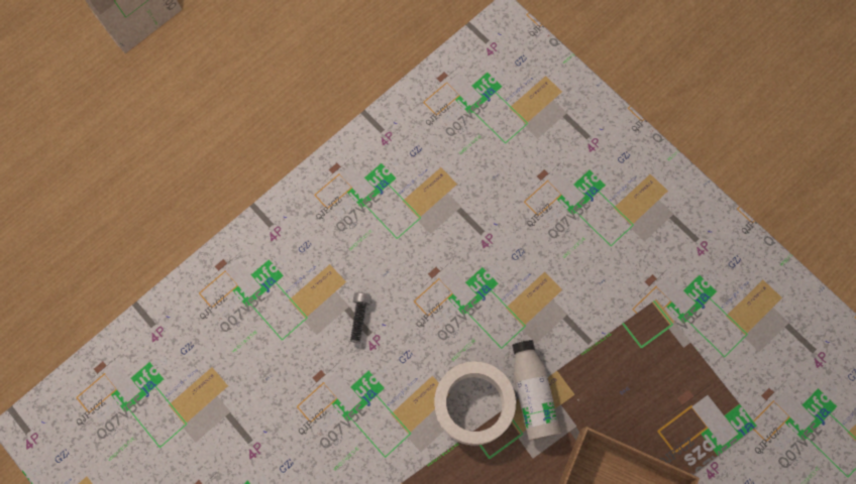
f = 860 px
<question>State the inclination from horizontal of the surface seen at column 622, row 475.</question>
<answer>About 0°</answer>
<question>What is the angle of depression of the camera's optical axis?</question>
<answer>About 74°</answer>
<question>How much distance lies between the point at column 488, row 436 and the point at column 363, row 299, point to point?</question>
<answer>About 25.1 cm</answer>
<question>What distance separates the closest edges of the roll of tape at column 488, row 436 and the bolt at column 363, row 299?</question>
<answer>About 12.4 cm</answer>
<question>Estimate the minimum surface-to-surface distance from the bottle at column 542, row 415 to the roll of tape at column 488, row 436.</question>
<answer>About 0.7 cm</answer>
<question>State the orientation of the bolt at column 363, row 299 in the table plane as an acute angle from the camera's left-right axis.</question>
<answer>About 82°</answer>
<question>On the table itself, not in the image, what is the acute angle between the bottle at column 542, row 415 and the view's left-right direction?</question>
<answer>About 78°</answer>
